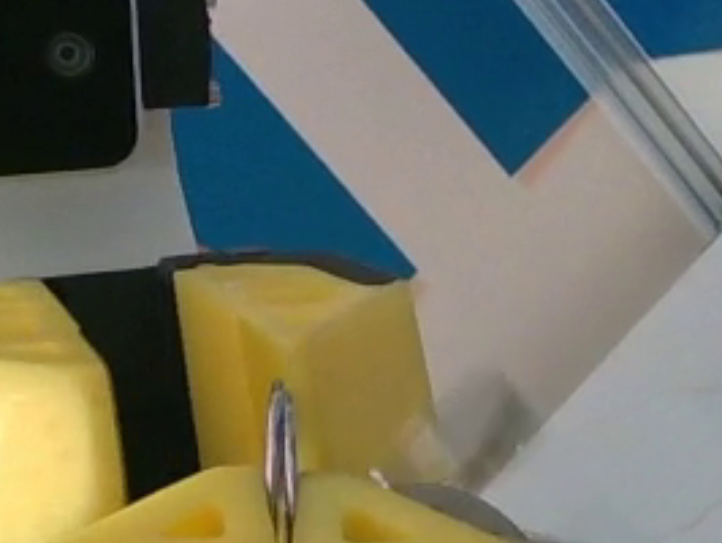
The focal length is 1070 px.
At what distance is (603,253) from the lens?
90.3 centimetres

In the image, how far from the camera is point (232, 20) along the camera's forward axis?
781 mm

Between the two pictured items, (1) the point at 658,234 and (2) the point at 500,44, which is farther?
(1) the point at 658,234

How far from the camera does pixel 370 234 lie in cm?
83.2

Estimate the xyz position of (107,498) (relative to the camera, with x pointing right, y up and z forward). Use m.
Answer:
(-0.023, -0.020, 0.096)

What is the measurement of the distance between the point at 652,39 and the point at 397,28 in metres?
0.20

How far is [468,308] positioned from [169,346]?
70.0 centimetres

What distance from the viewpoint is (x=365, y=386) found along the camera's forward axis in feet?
0.38

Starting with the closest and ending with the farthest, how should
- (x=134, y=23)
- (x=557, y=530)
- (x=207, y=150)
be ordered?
1. (x=134, y=23)
2. (x=557, y=530)
3. (x=207, y=150)

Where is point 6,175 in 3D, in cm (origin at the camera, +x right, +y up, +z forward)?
(-6.2, 1.7, 18.2)

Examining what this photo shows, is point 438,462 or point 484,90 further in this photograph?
point 484,90

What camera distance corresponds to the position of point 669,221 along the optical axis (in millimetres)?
920

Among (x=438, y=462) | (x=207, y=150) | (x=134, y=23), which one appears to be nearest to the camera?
(x=438, y=462)

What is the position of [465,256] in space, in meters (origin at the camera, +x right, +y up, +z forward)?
(0.082, 0.013, 0.860)

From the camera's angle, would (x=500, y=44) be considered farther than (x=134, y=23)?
Yes

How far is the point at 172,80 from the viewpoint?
0.19 metres

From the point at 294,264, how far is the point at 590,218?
2.490 feet

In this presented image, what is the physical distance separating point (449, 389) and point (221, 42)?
32.6 centimetres

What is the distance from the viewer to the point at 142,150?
19.0 cm

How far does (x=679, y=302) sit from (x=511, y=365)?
0.14 m

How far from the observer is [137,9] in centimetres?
18.3

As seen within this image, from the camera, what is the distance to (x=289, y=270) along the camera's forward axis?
0.525 feet

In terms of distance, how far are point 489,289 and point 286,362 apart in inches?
30.32
